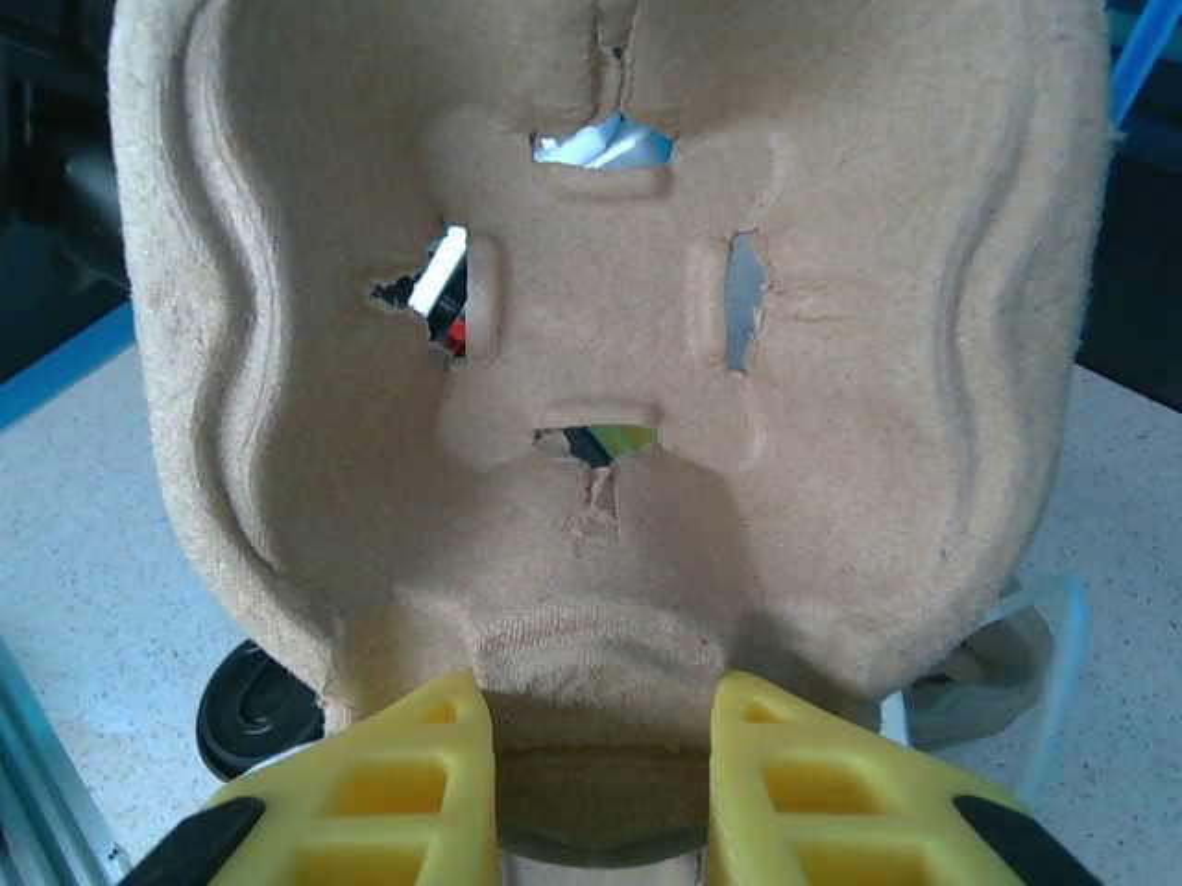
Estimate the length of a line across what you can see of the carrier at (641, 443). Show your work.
Actual size ~ 10.0 cm
Opposite edges: (154, 443), (1059, 443)
Size in pixels = 1059 - 154 = 905 px
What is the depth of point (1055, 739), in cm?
42.1
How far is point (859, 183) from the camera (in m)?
0.087
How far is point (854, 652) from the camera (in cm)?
8.7
